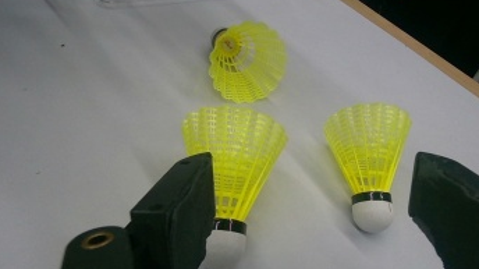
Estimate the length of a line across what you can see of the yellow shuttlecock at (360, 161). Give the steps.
True span ~ 7.0 cm
Edges: (352, 206), (371, 103)
Span in pixels = sqrt((371 - 352)**2 + (206 - 103)**2) = 105 px
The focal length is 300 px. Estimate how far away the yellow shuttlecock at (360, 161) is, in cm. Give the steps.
Distance = focal length * true span / span in pixels = 300 * 7.0 / 105 = 20.0 cm
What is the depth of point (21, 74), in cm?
21.0
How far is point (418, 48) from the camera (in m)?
0.490
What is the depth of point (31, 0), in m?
0.265
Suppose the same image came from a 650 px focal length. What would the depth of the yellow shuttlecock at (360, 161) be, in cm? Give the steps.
Distance = focal length * true span / span in pixels = 650 * 7.0 / 105 = 43.3 cm
